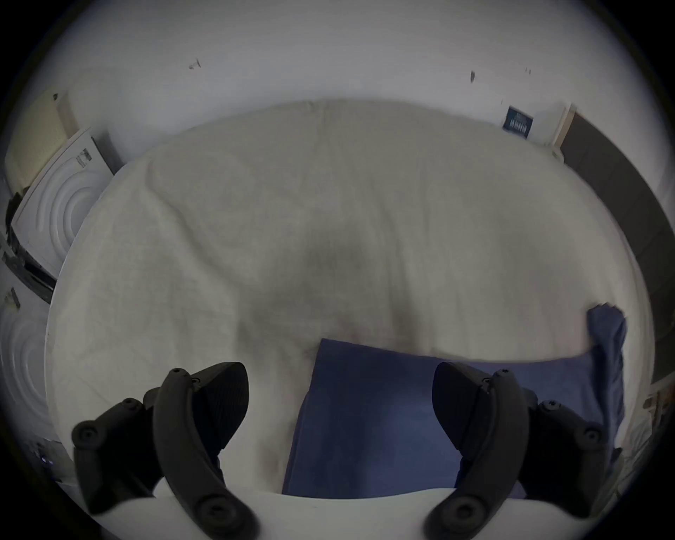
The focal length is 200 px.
### What's the camera's distance to pixel (393, 402)?
11.1 centimeters

### Of pixel (360, 184) and pixel (503, 173), which has the smaller depth?
pixel (360, 184)

### In terms of distance from the camera, by what margin does pixel (352, 244) exceed pixel (333, 362)?
5.0 centimeters

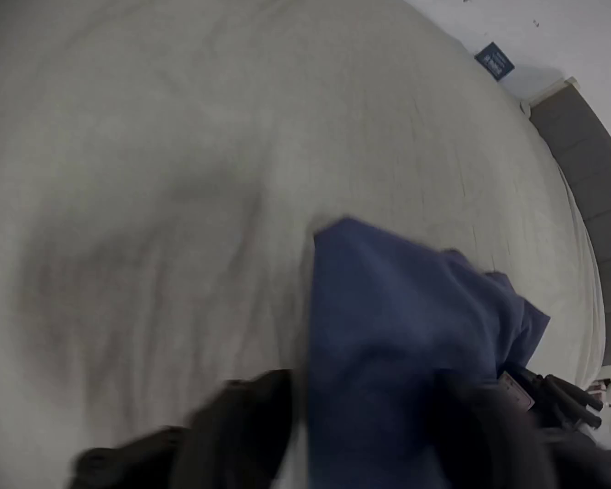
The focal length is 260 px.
### What's the camera's distance to pixel (548, 177)?
49.4 centimeters

### Of pixel (446, 140) and pixel (168, 180), which has the smaller depth?
pixel (168, 180)

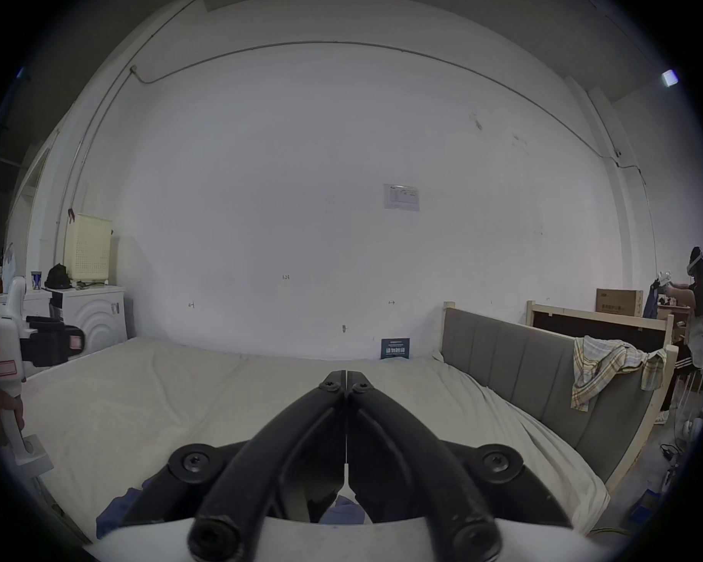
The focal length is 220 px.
### What's the camera's distance to pixel (158, 303)?
110.6 centimeters

